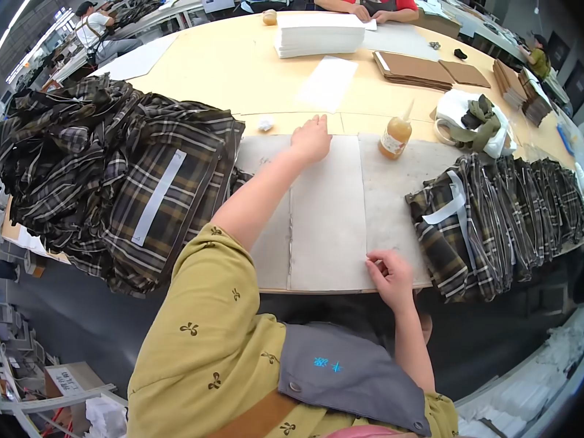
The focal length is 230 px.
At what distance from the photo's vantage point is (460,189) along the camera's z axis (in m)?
0.402

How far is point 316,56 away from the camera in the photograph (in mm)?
641

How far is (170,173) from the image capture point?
400mm

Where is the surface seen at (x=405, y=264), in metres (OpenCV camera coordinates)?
(0.215, 0.086, 0.380)

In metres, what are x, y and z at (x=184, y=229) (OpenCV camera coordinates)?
(-0.206, 0.021, 0.398)

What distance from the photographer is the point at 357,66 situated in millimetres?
615

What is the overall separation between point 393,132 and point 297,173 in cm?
25.1

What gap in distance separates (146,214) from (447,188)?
627 millimetres

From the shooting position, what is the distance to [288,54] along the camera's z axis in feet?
2.066

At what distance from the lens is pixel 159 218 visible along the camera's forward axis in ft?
1.207

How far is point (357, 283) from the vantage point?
16.08 inches

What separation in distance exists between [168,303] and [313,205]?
0.344m

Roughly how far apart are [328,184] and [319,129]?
12.1cm

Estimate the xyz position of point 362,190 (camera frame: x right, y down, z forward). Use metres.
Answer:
(0.156, -0.062, 0.478)

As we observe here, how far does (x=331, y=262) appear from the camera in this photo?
16.58 inches

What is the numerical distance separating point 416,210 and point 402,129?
0.179 meters

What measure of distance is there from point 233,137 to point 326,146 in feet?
0.689

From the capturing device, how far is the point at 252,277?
0.299 metres
